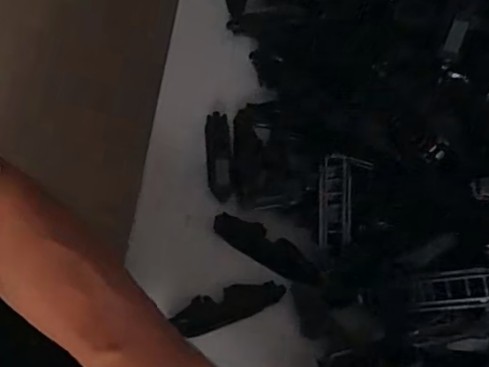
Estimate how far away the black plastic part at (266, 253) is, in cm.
35.8
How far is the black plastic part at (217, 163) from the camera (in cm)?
40.3
